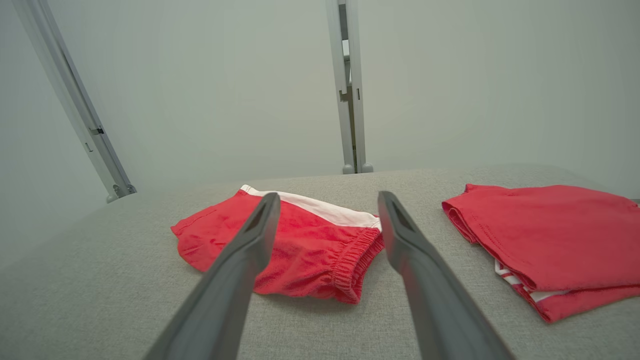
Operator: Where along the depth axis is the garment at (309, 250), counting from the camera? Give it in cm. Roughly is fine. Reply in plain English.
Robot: The garment at (309, 250) is at a depth of 24 centimetres.
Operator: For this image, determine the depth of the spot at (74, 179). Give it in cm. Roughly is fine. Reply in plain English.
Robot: Along the camera's viewing axis, the spot at (74, 179) is 84 centimetres out.
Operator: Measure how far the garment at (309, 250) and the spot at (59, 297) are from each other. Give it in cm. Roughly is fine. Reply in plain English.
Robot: The garment at (309, 250) and the spot at (59, 297) sit about 36 centimetres from each other.
